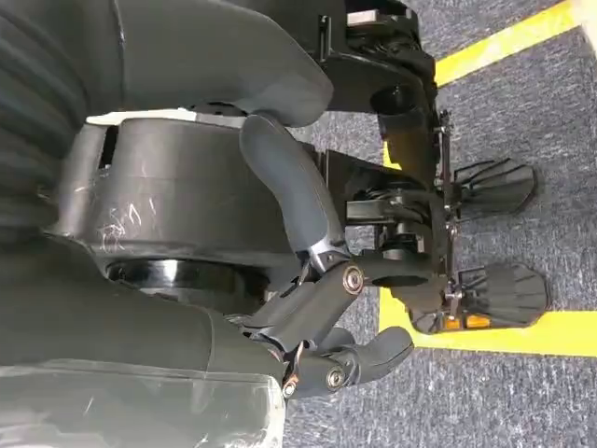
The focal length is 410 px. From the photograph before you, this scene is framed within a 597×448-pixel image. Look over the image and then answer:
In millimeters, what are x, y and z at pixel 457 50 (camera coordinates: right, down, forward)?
(329, -358, 805)

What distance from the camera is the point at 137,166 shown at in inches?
10.32

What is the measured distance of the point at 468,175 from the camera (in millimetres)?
697

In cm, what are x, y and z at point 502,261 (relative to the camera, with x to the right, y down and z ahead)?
(33.3, 6.2, 63.0)

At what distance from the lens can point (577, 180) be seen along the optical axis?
0.57 meters

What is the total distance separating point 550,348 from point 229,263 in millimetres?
521

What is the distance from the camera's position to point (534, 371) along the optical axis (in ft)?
1.82

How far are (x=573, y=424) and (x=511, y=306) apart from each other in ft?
0.56

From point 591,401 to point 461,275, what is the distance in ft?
0.81

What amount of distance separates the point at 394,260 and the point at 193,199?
149 mm

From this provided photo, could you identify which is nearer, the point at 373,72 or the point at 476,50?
the point at 373,72

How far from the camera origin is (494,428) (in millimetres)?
580

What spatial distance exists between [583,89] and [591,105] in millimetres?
33

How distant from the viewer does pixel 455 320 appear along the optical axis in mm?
647

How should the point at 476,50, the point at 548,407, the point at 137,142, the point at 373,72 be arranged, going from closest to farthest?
1. the point at 137,142
2. the point at 373,72
3. the point at 548,407
4. the point at 476,50

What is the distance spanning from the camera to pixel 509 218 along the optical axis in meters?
0.64

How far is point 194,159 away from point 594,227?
0.57 meters

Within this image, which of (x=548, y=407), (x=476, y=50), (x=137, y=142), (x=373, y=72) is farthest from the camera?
(x=476, y=50)

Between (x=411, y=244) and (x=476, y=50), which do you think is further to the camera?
(x=476, y=50)

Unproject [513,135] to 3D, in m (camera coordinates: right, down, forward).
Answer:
(0.374, -0.154, 0.670)

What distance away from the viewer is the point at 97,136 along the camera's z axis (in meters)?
0.28

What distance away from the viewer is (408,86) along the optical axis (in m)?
0.37
